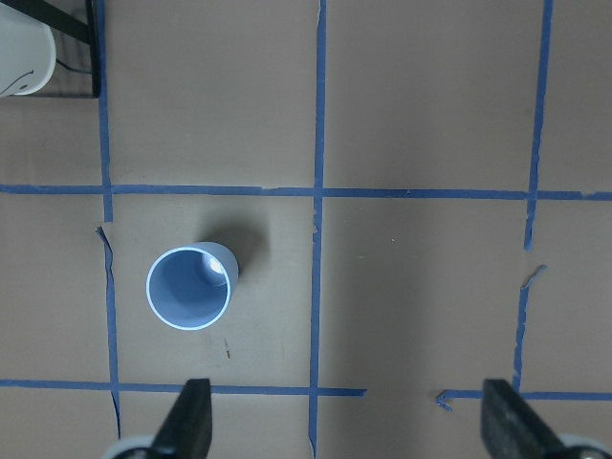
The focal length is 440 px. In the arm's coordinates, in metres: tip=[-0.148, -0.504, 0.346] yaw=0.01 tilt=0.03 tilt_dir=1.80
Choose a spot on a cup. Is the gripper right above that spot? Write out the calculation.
Cup: pixel (192, 281)
Where the gripper would land: (324, 256)
Error right in the image ~ -0.150 m
Error up in the image ~ -0.024 m
Image right, in the arm's axes = (cos(yaw), sin(yaw)) = (cos(0.01), sin(0.01)) = (1.000, 0.010)
Image up, in the arm's axes = (-sin(yaw), cos(yaw)) = (-0.010, 1.000)
Move = error right * image right + error up * image up = -0.150 * (1.000, 0.010) + (-0.024) * (-0.010, 1.000) = (-0.150, -0.026) m
New position = tip + move = (-0.148, -0.504) + (-0.150, -0.026) = (-0.298, -0.530) m
Distance to move = sqrt((-0.150)**2 + (-0.026)**2) = 0.152 m
Lined up (within 0.02 m)? 0.152 >= 0.02, so no
